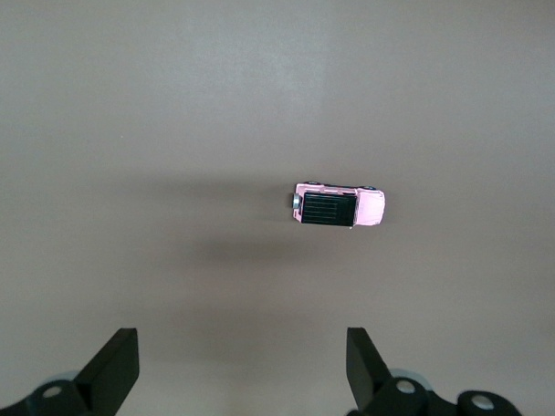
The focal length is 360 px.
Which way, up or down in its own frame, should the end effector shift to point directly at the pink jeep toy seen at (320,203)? up
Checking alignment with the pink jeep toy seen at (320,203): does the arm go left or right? right
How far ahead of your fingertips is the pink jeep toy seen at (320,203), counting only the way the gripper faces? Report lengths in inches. 11.9 inches
